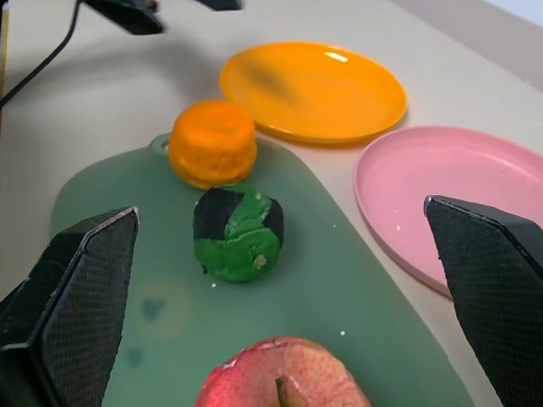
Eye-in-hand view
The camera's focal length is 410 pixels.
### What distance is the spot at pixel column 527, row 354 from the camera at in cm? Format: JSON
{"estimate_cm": 7.0}

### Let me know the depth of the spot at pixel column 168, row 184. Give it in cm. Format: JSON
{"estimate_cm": 33.6}

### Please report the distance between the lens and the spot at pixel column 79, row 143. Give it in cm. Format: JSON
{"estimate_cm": 36.0}

